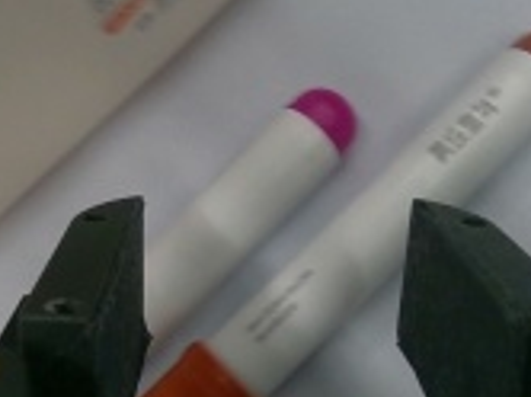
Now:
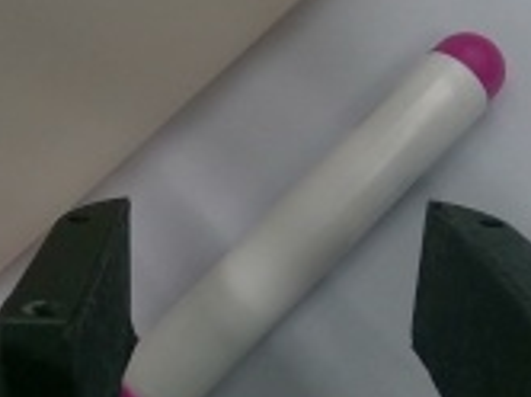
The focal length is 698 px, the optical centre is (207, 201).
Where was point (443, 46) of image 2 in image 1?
[295, 104]
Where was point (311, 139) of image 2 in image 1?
[184, 189]
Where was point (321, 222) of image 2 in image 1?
[177, 273]
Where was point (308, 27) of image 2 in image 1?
[185, 81]
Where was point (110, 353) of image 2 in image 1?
on the gripper
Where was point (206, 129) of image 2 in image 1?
[87, 182]
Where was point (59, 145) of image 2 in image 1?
out of view
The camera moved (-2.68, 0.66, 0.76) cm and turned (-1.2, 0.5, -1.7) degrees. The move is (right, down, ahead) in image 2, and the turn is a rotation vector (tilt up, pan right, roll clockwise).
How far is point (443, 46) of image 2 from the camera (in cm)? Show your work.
Same point in image 1: (295, 104)
Lens distortion: small
Corrected for the turn = (295, 104) rotated by (1.2, -0.5, 1.7) degrees = (292, 92)
Disparity in x = 292 − 443 = -151 px
Pixels from centre = 292 − 207 = 85 px
Depth = (focal length × move right − pixels from centre × move ahead) / disparity = (698 × (-2.68) − 85 × 0.76) / (-151) = (-1870.64 − 64.6) / (-151) = -1935.24 / (-151) = 12.8 cm
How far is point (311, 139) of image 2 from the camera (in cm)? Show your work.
Same point in image 1: (184, 189)
Lens distortion: small
Corrected for the turn = (184, 189) rotated by (1.2, -0.5, 1.7) degrees = (178, 174)
Disparity in x = 178 − 311 = -133 px
Pixels from centre = 178 − 207 = -29 px
Depth = (focal length × move right − pixels from centre × move ahead) / disparity = (698 × (-2.68) − (-29) × 0.76) / (-133) = (-1870.64 − (-22.04)) / (-133) = -1848.6 / (-133) = 13.9 cm
